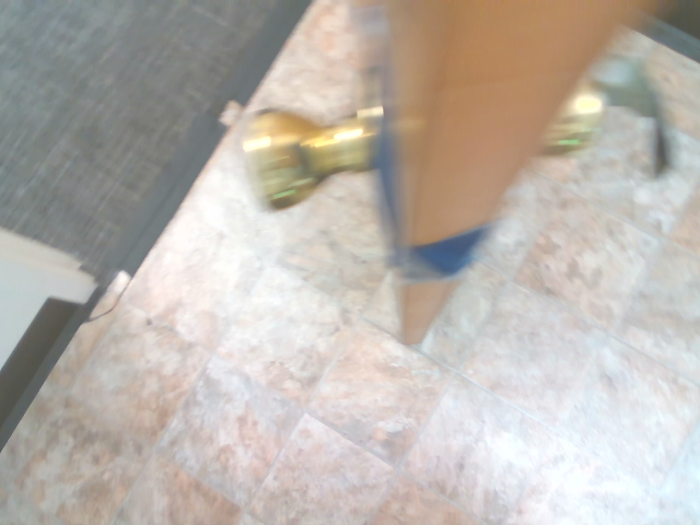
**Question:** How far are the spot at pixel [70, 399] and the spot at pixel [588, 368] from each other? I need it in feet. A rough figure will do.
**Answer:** about 3 ft

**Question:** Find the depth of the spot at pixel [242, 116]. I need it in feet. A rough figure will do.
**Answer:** about 4 ft

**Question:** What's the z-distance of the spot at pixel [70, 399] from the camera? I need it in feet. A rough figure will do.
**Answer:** about 4 ft

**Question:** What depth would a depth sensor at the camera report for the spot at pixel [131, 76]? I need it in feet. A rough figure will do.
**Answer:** about 4 ft

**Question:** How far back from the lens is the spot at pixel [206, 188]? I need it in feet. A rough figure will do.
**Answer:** about 4 ft

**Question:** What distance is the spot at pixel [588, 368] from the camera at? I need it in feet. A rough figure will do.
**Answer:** about 4 ft

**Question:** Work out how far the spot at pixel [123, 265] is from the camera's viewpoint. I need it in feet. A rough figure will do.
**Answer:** about 4 ft

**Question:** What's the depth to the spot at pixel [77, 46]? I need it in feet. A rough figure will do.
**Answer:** about 4 ft

